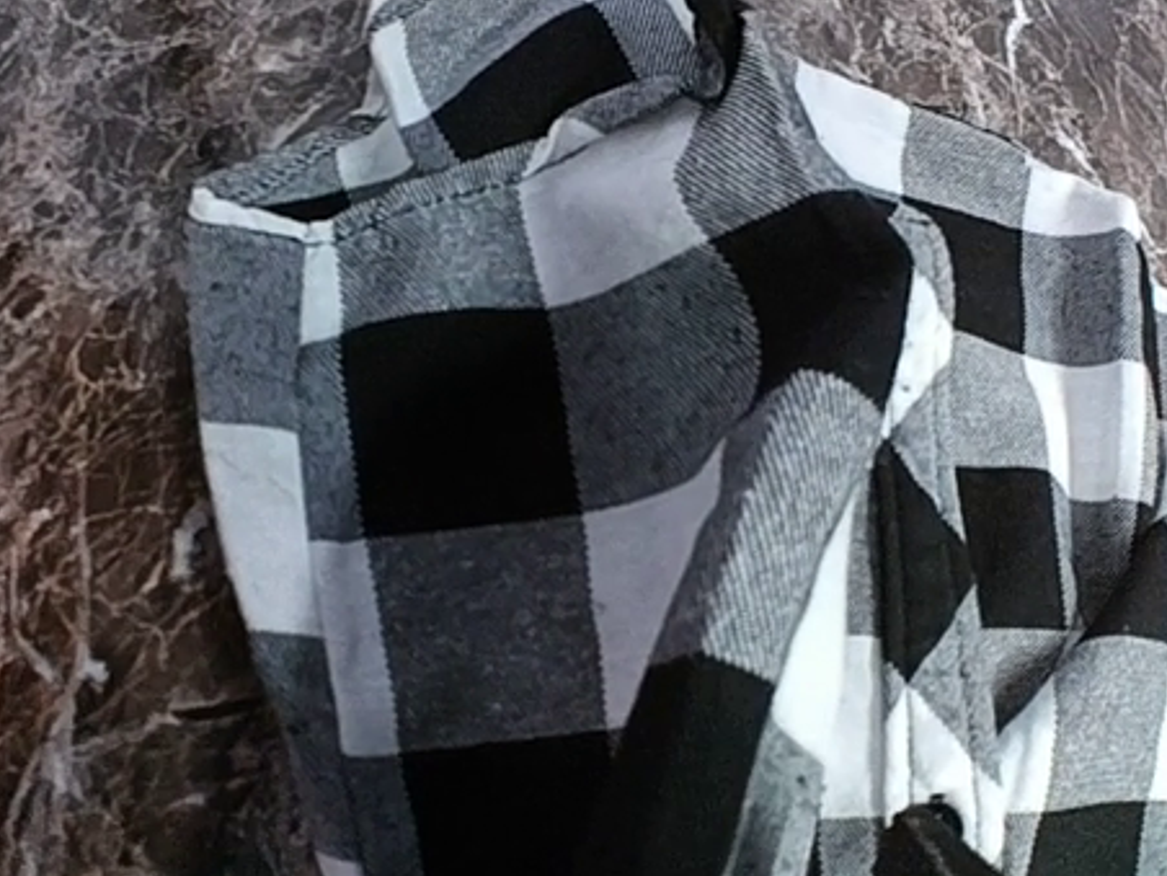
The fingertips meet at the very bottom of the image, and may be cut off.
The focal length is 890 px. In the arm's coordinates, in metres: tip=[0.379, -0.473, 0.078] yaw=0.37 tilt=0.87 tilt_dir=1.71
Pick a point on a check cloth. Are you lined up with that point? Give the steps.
Check cloth: pixel (618, 417)
Spot straight below the gripper: (588, 866)
Error right in the image ≈ 0.017 m
Error up in the image ≈ 0.073 m
Image right, in the arm's axes = (cos(yaw), sin(yaw)) = (cos(0.37), sin(0.37)) = (0.932, 0.362)
Image up, in the arm's axes = (-sin(yaw), cos(yaw)) = (-0.362, 0.932)
Move = error right × image right + error up × image up = 0.017 × (0.932, 0.362) + 0.073 × (-0.362, 0.932) = (-0.011, 0.074) m
New position = tip + move = (0.379, -0.473) + (-0.011, 0.074) = (0.368, -0.399) m
Length of the move = √((-0.011)² + 0.074²) = 0.075 m
Lined up (within 0.02 m)? 0.075 ≥ 0.02, so no
